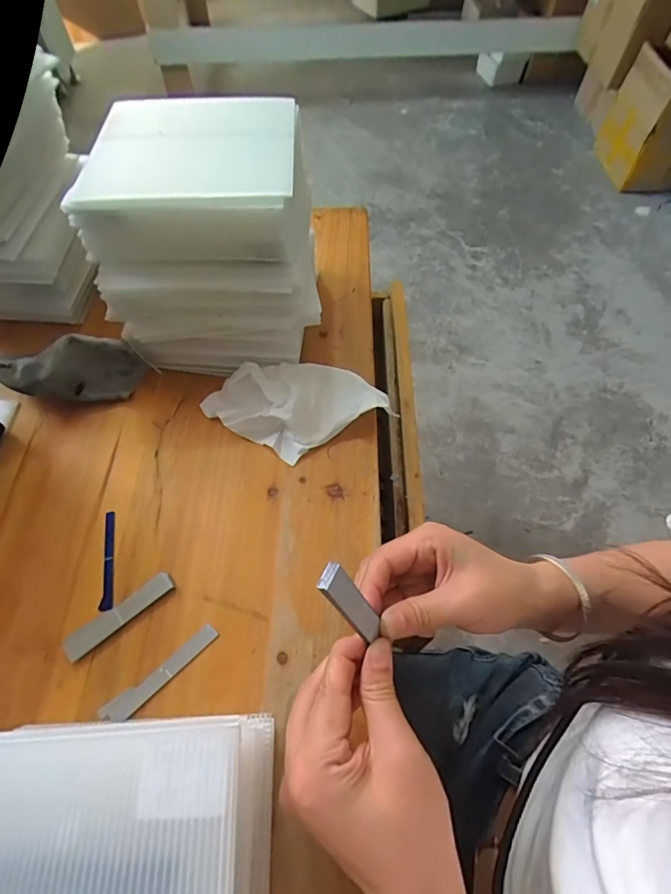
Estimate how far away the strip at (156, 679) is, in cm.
31.6
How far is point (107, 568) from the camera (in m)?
0.36
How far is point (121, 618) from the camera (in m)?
0.33
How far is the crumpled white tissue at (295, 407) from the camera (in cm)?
42.1
